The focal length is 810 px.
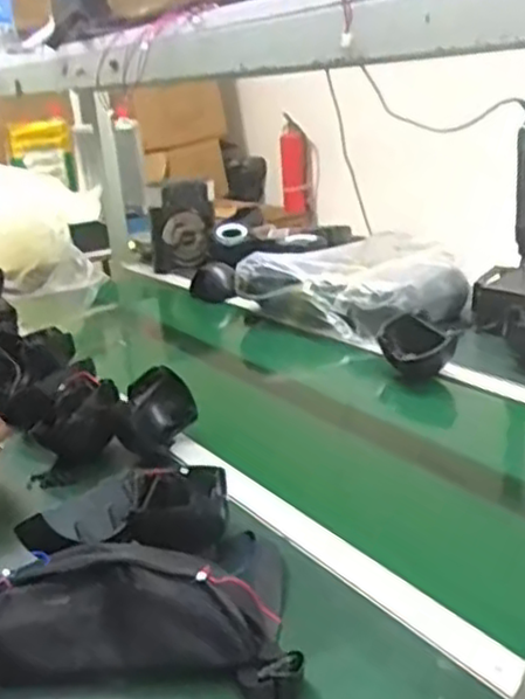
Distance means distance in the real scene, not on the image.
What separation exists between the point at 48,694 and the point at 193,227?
1.52 metres

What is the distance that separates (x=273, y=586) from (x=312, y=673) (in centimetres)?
11.0

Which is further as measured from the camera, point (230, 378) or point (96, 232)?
point (96, 232)

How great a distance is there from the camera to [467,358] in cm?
144.0

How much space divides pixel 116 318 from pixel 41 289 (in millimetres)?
223

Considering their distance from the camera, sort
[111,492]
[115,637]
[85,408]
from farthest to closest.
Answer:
[85,408] → [111,492] → [115,637]

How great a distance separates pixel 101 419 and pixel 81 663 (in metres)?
0.46

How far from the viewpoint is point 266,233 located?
2.04 m

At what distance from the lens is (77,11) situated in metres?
1.14

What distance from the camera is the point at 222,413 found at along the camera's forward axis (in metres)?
1.91

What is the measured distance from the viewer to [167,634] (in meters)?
0.62

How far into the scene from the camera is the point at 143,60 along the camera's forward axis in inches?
34.33

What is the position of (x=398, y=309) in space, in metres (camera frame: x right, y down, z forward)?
(0.225, -0.065, 1.365)

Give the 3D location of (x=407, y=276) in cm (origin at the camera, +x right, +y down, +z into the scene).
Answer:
(26.3, -13.1, 149.8)

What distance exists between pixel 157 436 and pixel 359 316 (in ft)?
1.72

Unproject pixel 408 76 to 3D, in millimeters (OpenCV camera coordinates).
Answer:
(248, -461, 1426)

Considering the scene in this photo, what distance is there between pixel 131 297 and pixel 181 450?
129.4 centimetres

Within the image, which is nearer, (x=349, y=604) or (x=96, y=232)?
(x=349, y=604)

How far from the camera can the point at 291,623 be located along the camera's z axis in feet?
2.23

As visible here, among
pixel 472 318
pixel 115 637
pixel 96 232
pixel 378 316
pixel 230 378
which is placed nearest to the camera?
pixel 115 637

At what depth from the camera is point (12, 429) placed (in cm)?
109.7

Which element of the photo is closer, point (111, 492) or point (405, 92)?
point (111, 492)

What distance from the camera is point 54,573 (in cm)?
65.9
